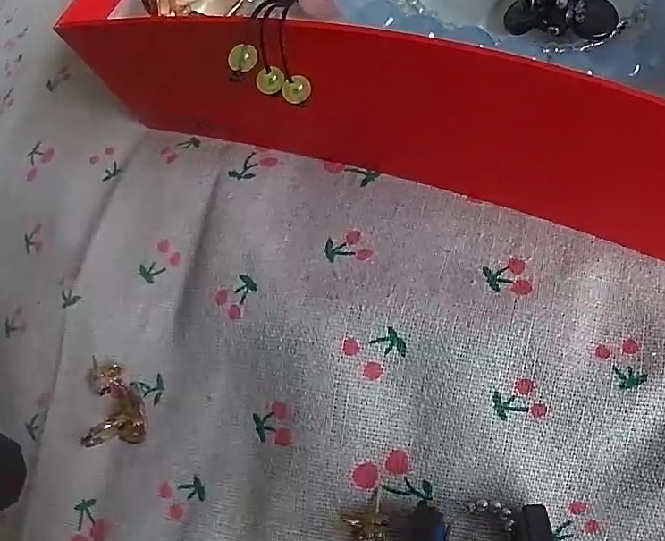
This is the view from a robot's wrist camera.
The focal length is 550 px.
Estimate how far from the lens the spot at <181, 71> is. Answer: The spot at <181, 71> lies at roughly 13.7 cm from the camera.
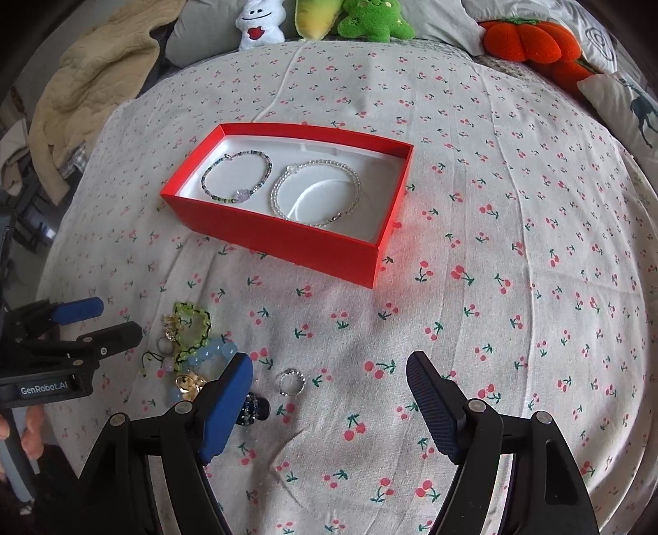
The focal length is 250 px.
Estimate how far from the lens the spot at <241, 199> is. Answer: The spot at <241, 199> lies at roughly 17.3 cm from the camera.
